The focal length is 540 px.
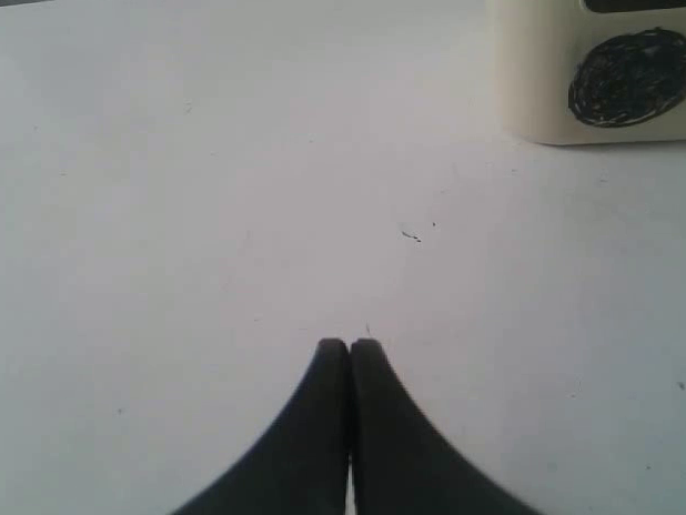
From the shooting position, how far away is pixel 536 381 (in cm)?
17.6

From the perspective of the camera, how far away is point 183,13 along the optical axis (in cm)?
38.1

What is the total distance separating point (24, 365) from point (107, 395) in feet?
0.135

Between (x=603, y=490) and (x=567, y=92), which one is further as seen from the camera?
(x=567, y=92)

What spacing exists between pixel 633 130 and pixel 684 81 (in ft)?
0.093

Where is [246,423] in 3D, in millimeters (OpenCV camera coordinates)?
(-31, 54, 182)

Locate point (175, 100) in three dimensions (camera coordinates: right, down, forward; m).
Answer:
(-0.096, -0.090, 0.312)

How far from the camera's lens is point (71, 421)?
0.194 m

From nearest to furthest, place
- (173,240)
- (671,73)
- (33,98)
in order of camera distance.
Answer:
1. (671,73)
2. (173,240)
3. (33,98)

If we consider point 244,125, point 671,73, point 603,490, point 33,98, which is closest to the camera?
point 603,490

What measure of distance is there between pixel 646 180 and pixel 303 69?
188 millimetres

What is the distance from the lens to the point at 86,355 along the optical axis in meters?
0.210

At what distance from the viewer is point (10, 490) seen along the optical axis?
182mm

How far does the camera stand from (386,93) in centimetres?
28.5

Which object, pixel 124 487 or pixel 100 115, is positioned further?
pixel 100 115

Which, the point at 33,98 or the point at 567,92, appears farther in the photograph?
the point at 33,98

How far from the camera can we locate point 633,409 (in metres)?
0.166

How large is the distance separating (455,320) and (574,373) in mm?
41

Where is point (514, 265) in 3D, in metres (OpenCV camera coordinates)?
(0.064, 0.003, 0.204)

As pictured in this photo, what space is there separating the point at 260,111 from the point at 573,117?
15.7cm

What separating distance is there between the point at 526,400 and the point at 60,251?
205 mm

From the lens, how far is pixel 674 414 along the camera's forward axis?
0.163 meters

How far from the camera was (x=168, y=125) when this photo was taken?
29.7cm
